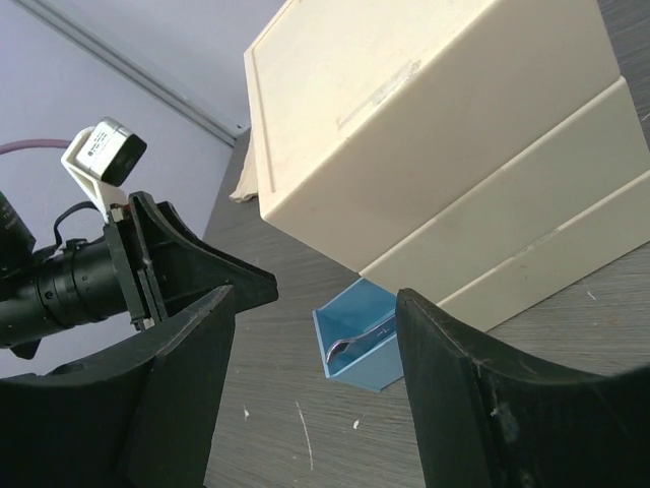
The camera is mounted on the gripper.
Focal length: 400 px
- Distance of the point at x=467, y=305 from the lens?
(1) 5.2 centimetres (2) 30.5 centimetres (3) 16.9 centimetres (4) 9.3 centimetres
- 2
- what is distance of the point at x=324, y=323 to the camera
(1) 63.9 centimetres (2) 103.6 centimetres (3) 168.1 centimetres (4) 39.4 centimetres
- 4
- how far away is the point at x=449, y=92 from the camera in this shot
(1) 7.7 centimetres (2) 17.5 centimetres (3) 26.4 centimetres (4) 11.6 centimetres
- 2
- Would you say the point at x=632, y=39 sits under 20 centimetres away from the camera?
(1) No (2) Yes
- 1
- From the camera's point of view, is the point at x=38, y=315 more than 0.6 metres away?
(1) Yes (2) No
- 2
